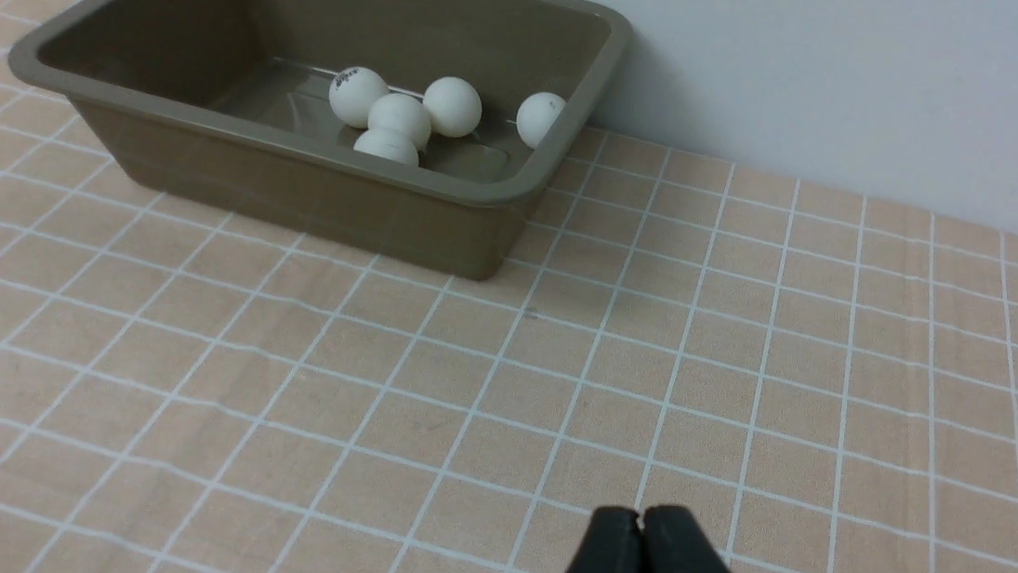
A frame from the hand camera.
[INFO] the ball at (452,103) - width (centimetres): 3.6
[INFO] depth to the box at (191,77) (centimetres): 56.5
